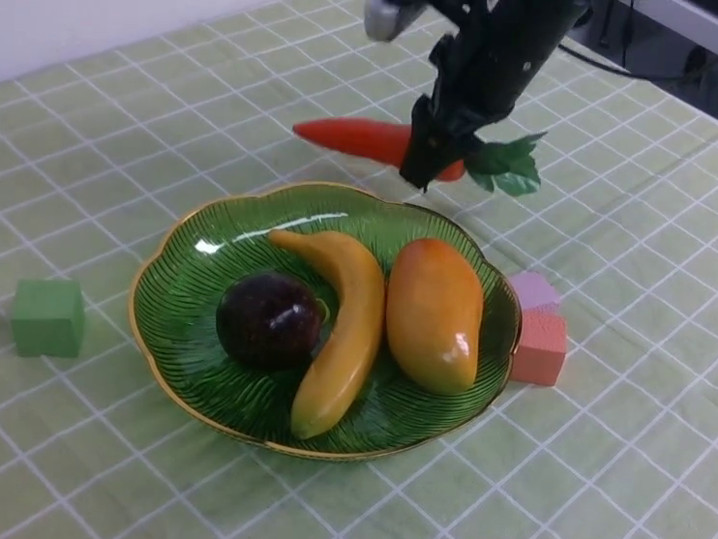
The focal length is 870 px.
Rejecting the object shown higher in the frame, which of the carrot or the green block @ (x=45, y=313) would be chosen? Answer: the green block
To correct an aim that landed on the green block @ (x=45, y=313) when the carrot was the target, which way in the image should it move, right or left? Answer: right
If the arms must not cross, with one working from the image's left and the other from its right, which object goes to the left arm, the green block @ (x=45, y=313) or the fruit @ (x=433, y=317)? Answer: the green block
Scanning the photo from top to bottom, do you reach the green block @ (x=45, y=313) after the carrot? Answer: yes
